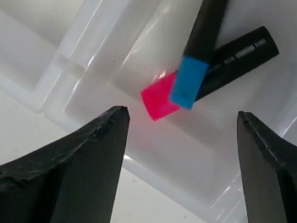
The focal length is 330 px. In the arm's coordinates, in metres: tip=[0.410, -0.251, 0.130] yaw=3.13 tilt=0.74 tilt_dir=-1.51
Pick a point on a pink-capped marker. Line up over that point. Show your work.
Pink-capped marker: at (238, 56)
Spot straight below the gripper: (192, 89)
Gap right in the picture: about 0.030 m
Gap up in the picture: about 0.020 m
Picture right, in the arm's axes = (cos(yaw), sin(yaw)) = (cos(3.13), sin(3.13)) = (-1.000, 0.012)
Picture up, in the arm's axes = (-sin(yaw), cos(yaw)) = (-0.012, -1.000)
Move = gap right * picture right + gap up * picture up = 0.030 * (-1.000, 0.012) + 0.020 * (-0.012, -1.000) = (-0.030, -0.020) m
New position = tip + move = (0.410, -0.251) + (-0.030, -0.020) = (0.380, -0.271) m
Distance to move = sqrt((-0.030)^2 + (-0.020)^2) = 0.036 m
Lined up before the move (within 0.02 m)? 0.036 >= 0.02, so no
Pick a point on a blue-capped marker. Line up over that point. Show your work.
Blue-capped marker: at (206, 35)
Spot straight below the gripper: (192, 89)
Gap right in the picture: about 0.009 m
Gap up in the picture: about 0.035 m
Picture right, in the arm's axes = (cos(yaw), sin(yaw)) = (cos(3.13), sin(3.13)) = (-1.000, 0.012)
Picture up, in the arm's axes = (-sin(yaw), cos(yaw)) = (-0.012, -1.000)
Move = gap right * picture right + gap up * picture up = 0.009 * (-1.000, 0.012) + 0.035 * (-0.012, -1.000) = (-0.009, -0.035) m
New position = tip + move = (0.410, -0.251) + (-0.009, -0.035) = (0.401, -0.286) m
Distance to move = sqrt((-0.009)^2 + (-0.035)^2) = 0.036 m
Lined up before the move (within 0.02 m)? 0.036 >= 0.02, so no
